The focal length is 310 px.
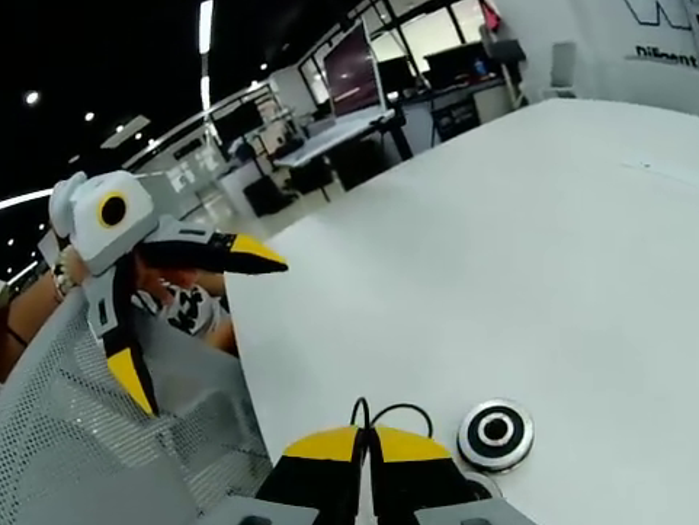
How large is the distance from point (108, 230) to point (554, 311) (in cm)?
34.4

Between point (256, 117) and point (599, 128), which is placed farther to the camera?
point (256, 117)

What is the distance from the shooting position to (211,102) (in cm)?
442.2

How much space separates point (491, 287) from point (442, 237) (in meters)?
0.110

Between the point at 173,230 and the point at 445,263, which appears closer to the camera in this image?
the point at 173,230

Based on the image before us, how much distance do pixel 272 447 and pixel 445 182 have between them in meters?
0.445

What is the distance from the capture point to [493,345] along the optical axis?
0.196 m

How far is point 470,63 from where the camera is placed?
6.791 ft

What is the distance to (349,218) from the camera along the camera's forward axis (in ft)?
1.641

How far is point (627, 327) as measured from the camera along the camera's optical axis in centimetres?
14.7

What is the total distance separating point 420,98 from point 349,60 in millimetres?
1540

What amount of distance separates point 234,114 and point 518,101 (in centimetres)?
293.3

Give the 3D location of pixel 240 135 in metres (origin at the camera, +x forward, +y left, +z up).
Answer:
(3.210, 1.279, 1.472)

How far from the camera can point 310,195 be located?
3.621 meters

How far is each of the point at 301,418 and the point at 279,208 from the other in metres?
3.678

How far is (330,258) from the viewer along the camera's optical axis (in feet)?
1.351

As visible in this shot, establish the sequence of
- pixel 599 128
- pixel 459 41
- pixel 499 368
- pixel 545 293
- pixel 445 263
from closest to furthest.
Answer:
pixel 499 368 → pixel 545 293 → pixel 445 263 → pixel 599 128 → pixel 459 41

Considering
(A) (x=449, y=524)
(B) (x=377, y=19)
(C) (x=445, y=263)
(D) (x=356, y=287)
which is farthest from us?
(B) (x=377, y=19)

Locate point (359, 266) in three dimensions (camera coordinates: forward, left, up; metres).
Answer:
(0.361, -0.012, -0.005)

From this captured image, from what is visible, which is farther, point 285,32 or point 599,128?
point 285,32

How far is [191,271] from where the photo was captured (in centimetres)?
25.2

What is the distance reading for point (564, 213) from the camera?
0.283m

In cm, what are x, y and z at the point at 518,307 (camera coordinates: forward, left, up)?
(21.3, -13.2, -3.5)
